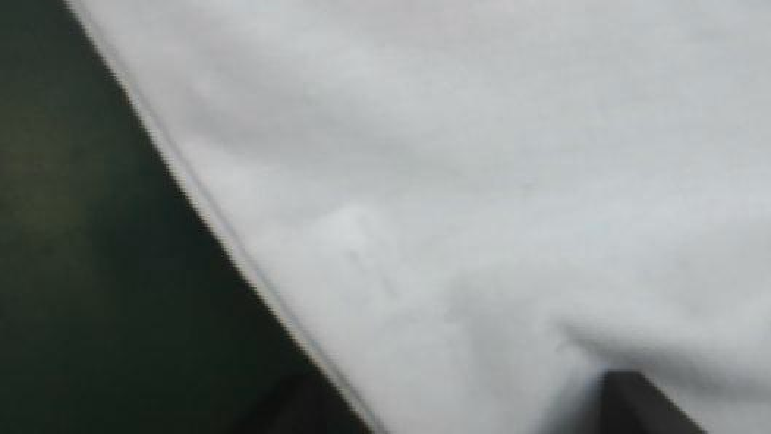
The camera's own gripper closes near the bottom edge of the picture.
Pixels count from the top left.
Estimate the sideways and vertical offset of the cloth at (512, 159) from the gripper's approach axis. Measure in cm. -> Right by 0.7 centimeters; up by 4.2 centimeters.
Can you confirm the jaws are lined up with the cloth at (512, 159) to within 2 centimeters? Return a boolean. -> False
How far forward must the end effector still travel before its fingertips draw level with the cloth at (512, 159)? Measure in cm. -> 1.3 centimeters.
